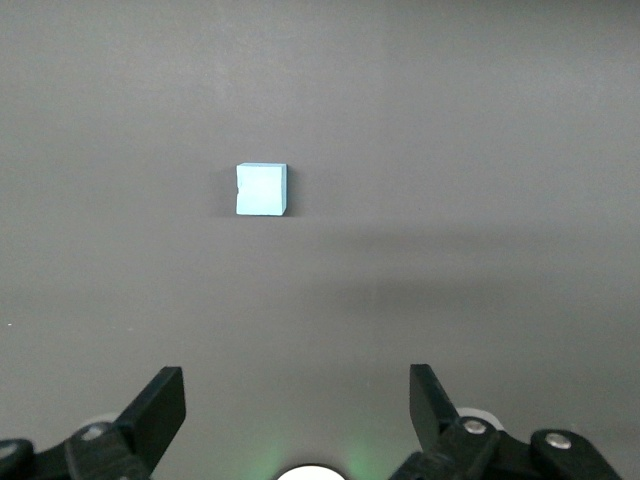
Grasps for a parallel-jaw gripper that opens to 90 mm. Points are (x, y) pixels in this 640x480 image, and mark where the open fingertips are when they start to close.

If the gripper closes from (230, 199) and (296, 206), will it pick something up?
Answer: Yes

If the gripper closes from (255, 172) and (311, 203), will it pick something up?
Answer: No

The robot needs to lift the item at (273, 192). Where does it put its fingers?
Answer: [[234, 187], [292, 188]]

